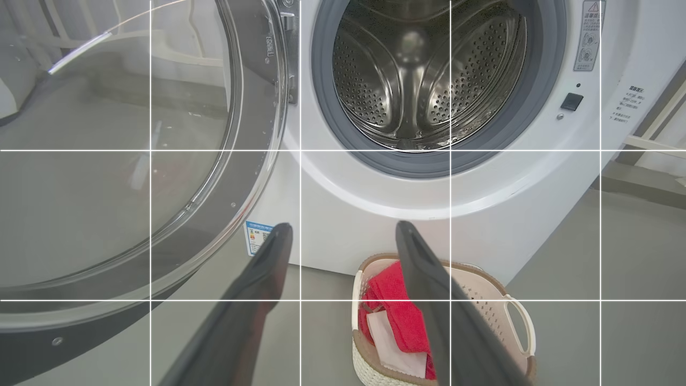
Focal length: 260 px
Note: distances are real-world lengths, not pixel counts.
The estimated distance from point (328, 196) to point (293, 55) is twenty-four centimetres.
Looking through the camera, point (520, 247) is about fifty centimetres away.
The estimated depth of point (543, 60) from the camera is thirty-four centimetres.
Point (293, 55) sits thirty-eight centimetres from the camera.
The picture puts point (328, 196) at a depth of forty-nine centimetres.
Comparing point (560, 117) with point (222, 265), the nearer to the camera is point (560, 117).
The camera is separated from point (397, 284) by forty-eight centimetres.
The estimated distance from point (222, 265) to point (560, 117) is seventy-two centimetres.
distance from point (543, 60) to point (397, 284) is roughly forty-one centimetres
